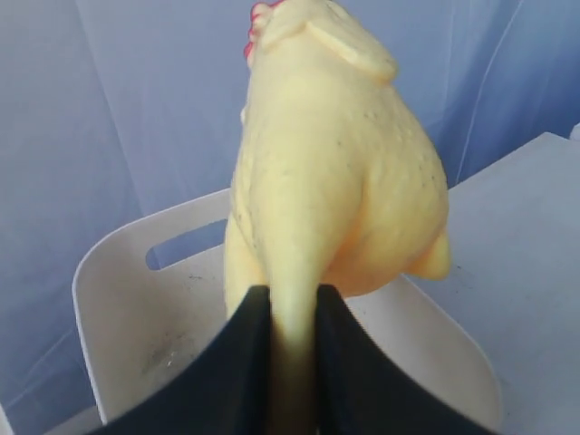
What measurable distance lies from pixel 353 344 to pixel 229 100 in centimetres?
38.3

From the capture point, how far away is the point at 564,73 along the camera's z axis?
822mm

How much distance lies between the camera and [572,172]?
63.6 cm

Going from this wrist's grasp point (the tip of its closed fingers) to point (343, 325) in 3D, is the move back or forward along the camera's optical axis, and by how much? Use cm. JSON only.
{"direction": "back", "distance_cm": 2.7}

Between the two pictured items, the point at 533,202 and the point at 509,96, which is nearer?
the point at 533,202

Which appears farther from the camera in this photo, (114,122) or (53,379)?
(53,379)

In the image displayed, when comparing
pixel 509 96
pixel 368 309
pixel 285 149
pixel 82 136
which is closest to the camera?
pixel 285 149

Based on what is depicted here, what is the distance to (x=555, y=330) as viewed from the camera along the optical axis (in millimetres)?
423

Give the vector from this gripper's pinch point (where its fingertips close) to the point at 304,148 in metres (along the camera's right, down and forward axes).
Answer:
(0.003, -0.046, 0.005)

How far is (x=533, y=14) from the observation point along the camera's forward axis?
0.68 metres

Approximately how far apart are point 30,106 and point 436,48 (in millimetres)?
476

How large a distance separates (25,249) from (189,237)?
5.70 inches

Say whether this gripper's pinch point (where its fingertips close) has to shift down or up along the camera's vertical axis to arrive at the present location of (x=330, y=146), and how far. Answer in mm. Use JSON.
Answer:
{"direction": "up", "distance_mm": 46}

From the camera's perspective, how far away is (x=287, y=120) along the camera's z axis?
0.13 meters

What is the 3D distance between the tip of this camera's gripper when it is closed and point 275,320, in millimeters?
19

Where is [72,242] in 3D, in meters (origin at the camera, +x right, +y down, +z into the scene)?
(-0.202, 0.043, 0.422)

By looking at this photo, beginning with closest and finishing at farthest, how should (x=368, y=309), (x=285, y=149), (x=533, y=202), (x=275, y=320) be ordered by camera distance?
(x=275, y=320) → (x=285, y=149) → (x=368, y=309) → (x=533, y=202)

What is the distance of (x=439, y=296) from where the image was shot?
0.46 metres

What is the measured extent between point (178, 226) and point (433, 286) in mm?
273

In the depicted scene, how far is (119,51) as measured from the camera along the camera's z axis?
1.184ft

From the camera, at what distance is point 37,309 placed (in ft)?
1.45

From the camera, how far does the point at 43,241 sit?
405 mm

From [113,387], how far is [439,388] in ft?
0.60

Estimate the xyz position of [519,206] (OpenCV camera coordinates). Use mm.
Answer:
(295, 12, 575)

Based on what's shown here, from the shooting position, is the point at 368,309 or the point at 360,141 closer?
the point at 360,141

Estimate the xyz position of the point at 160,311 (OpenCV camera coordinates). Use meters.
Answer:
(-0.106, 0.095, 0.373)

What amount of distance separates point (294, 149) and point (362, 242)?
0.116ft
